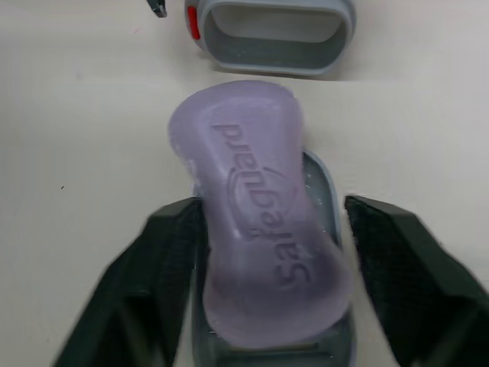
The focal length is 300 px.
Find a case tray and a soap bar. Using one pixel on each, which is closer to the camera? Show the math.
Case tray: at (326, 182), depth ≈ 11.2 cm
Soap bar: at (253, 222), depth ≈ 8.5 cm
Comparison: 8.5 < 11.2
Closer to the camera: soap bar
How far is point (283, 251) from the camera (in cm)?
8.2
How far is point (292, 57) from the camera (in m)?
0.141
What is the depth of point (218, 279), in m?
0.085
